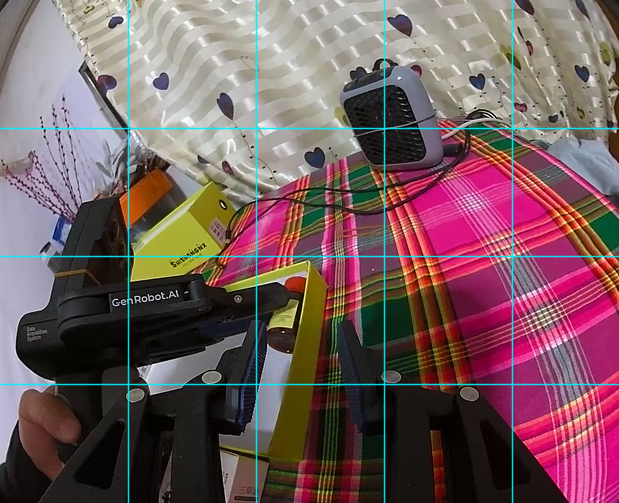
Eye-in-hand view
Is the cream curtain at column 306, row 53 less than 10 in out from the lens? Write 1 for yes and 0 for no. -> 0
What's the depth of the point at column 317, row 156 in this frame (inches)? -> 21.8 in
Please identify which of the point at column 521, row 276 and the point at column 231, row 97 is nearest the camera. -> The point at column 521, row 276
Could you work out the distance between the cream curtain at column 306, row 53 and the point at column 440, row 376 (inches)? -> 24.3 in
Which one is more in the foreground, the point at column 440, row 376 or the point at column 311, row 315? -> The point at column 440, row 376
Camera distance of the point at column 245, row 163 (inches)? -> 21.4 in
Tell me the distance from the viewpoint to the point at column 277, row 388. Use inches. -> 6.8 in
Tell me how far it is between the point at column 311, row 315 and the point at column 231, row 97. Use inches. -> 18.9 in
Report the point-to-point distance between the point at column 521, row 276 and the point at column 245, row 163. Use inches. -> 21.3 in
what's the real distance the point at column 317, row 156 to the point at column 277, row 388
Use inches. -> 19.5 in
